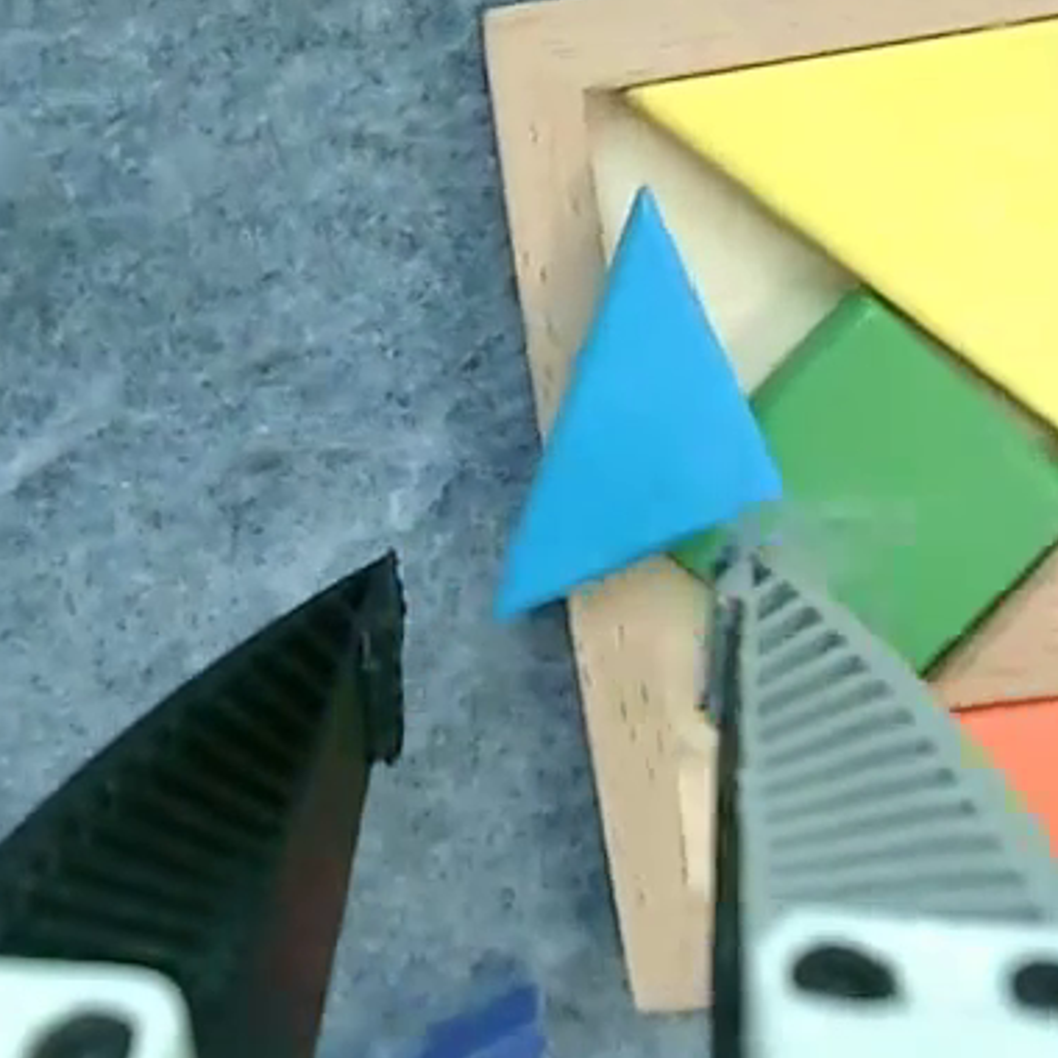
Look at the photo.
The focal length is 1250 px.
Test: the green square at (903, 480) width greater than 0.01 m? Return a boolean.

true

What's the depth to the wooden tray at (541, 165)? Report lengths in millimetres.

132

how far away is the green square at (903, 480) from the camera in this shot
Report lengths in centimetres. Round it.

14

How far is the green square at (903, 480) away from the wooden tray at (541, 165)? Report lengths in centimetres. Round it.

5

